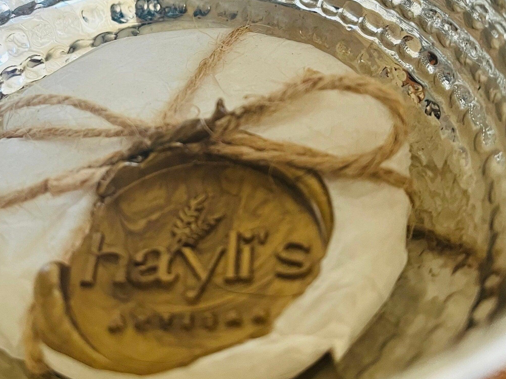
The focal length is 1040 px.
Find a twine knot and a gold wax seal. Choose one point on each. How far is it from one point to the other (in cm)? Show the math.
Twine knot: at (185, 133), depth ≈ 16.5 cm
Gold wax seal: at (183, 263), depth ≈ 14.9 cm
Offset across the image ≈ 1.7 cm
Depth offset = 16.5 - 14.9 = 1.6 cm
Straight-line distance = √(offset across the image² + depth offset²) = √(1.7² + 1.6²) = 2.3 cm
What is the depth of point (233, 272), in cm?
14.7
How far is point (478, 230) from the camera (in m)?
0.14
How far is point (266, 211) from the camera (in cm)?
15.4
